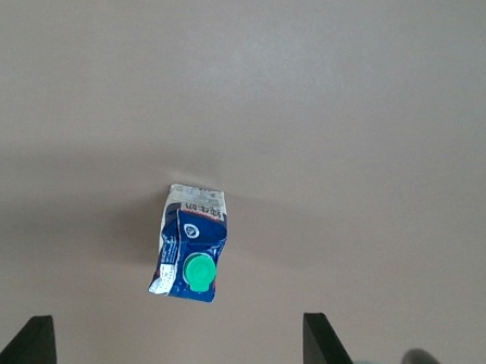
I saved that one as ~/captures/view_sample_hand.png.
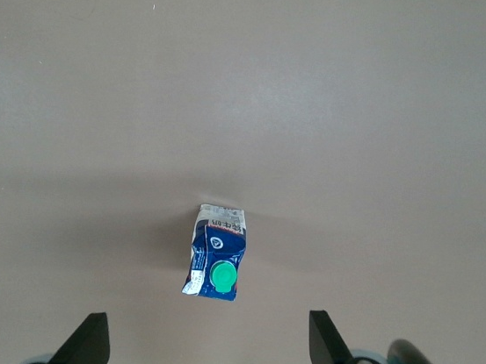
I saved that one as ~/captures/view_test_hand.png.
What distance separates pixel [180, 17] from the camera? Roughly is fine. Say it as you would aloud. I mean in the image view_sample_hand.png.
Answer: fifty-five centimetres
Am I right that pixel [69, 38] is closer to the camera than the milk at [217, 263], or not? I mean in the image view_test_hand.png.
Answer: nope
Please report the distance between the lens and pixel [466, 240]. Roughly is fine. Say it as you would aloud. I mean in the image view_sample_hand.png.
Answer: sixty-six centimetres
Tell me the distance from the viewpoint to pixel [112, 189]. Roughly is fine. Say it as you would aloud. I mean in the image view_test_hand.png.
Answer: fifty-eight centimetres
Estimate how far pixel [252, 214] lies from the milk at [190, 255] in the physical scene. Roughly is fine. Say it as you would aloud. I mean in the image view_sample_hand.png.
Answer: twenty-two centimetres
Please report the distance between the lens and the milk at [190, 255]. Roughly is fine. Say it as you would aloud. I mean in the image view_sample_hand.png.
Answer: forty-one centimetres
